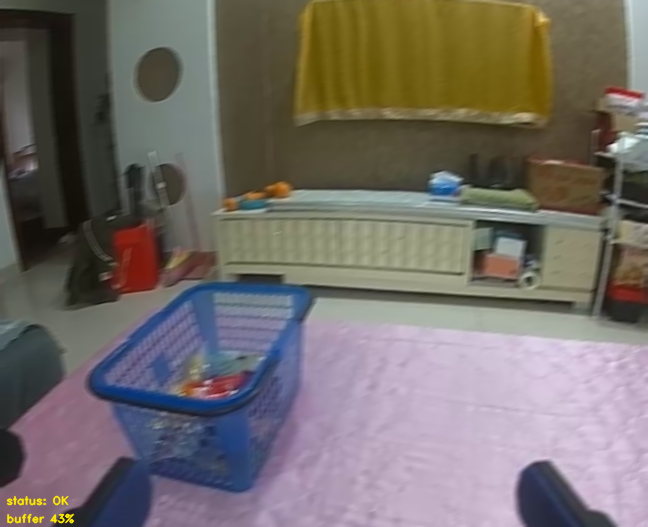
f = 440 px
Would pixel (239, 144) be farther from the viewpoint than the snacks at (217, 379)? yes
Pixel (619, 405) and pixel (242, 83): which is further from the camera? pixel (242, 83)
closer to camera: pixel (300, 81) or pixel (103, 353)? pixel (103, 353)
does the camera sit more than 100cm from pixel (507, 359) no
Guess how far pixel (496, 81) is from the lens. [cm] 169.8cm
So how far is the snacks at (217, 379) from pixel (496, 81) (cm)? 176.1cm
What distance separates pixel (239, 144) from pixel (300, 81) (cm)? 46.7cm
